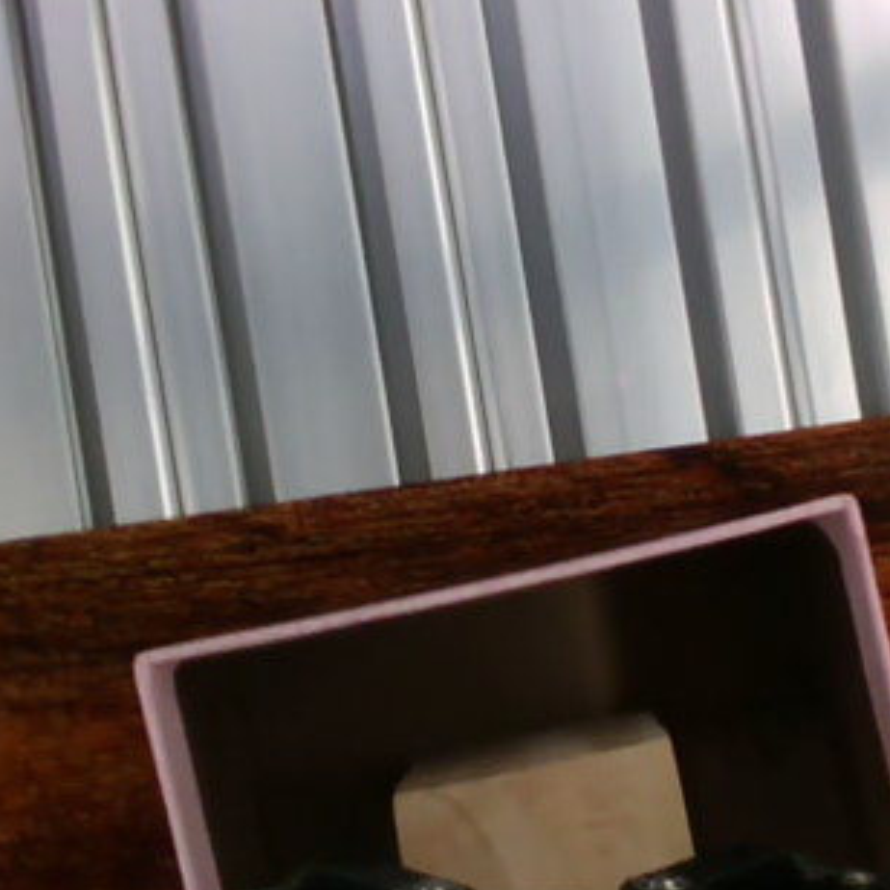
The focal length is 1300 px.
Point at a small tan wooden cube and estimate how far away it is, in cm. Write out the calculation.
Location: (550, 816)
Opposite edges: (403, 849), (681, 797)
Span in pixels = √((681 - 403)² + (849 - 797)²) = 283 px
Actual span ≈ 5.8 cm
Distance = focal length × actual span / span in pixels = 1300 × 5.8 / 283 = 26.6 cm
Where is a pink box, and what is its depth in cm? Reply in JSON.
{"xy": [709, 628], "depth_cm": 32.9}
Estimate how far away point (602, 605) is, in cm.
33.0
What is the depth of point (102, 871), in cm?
32.7
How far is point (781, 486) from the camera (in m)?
0.34
